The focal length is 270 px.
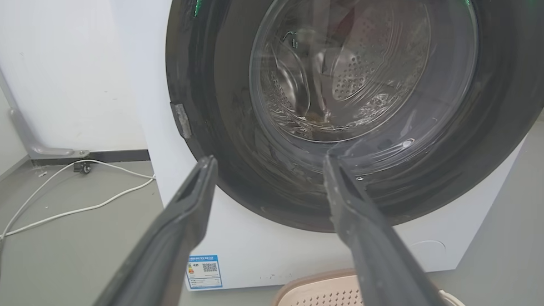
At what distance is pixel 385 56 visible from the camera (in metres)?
0.389

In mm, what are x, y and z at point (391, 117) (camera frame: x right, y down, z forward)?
(194, -58, 439)

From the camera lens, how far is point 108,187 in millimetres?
1002

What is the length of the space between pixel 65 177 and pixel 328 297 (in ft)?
3.523

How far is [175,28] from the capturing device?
299 mm

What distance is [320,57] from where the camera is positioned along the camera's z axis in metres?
0.383

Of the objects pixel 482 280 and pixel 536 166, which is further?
pixel 536 166

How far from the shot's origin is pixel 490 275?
24.91 inches

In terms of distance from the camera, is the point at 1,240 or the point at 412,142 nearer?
the point at 412,142

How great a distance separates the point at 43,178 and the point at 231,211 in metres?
0.998

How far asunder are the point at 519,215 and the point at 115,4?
110.4 cm

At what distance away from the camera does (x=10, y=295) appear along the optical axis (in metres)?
0.639

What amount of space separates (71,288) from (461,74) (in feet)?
2.996

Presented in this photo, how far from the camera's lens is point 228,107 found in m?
0.359

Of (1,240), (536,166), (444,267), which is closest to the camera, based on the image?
(444,267)

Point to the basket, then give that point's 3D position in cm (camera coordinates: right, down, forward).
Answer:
[311,303], at (7.3, 27.9, 50.7)

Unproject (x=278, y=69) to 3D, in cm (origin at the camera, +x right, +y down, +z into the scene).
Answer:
(0.9, -11.7, 37.8)

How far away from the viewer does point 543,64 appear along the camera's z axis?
12.59 inches
